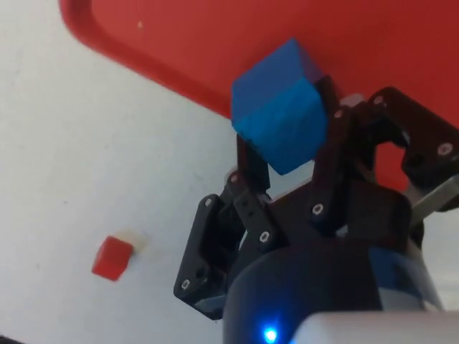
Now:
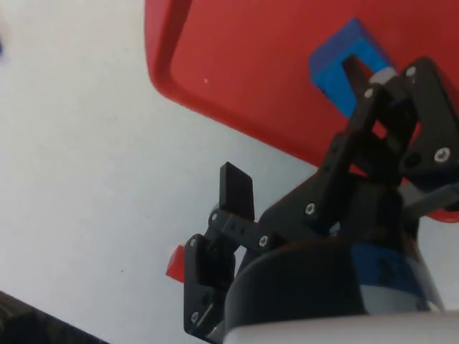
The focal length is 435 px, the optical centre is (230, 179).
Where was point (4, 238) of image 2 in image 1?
out of view
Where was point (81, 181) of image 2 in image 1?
out of view
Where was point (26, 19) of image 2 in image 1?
out of view
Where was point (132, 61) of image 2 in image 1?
out of view
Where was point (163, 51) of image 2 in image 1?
out of view
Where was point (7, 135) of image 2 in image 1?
out of view
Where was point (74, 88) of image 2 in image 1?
out of view
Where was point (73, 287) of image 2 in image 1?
out of view
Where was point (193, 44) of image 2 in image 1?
out of view
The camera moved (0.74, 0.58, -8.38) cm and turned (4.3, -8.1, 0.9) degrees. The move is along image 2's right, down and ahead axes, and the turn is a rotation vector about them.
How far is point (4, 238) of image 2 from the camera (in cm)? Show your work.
Match in image 1: out of view, so can't triangulate
Estimated depth ≈ 58.6 cm
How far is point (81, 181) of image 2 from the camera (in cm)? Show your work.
Match in image 1: out of view, so can't triangulate
Estimated depth ≈ 50.6 cm
